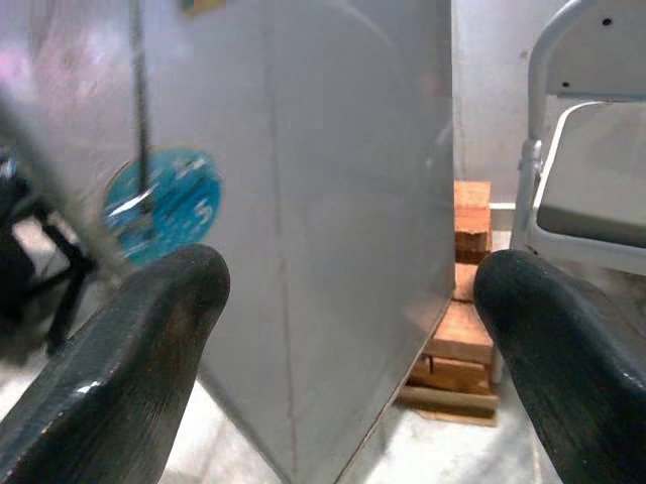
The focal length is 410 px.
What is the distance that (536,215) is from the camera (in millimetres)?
616

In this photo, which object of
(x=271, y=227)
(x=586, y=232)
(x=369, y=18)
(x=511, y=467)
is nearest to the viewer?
(x=271, y=227)

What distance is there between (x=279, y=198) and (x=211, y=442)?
0.74 metres

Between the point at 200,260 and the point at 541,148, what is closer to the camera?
the point at 200,260

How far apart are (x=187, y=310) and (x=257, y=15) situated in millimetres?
271

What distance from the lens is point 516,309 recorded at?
0.280 feet

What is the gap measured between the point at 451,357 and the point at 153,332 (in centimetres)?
77.3

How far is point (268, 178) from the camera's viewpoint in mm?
320

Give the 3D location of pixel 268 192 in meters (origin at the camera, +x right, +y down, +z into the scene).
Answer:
(-0.045, -0.039, 0.322)

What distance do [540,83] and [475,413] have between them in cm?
61.7

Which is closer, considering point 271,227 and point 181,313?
point 181,313

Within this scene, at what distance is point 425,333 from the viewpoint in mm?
742

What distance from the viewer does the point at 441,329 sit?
0.75m

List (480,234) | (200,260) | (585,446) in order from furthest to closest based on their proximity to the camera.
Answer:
1. (480,234)
2. (200,260)
3. (585,446)

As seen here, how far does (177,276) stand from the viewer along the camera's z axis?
0.08m

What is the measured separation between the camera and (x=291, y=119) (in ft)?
1.08

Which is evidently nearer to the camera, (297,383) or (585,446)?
(585,446)

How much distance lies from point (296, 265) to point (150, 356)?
11.94 inches

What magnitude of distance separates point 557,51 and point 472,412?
2.145 feet

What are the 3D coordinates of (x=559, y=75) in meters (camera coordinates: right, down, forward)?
(0.264, -0.190, 0.464)

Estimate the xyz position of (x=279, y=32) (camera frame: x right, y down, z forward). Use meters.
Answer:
(-0.035, -0.156, 0.306)

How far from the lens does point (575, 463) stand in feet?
0.22

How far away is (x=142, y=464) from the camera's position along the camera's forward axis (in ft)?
0.21
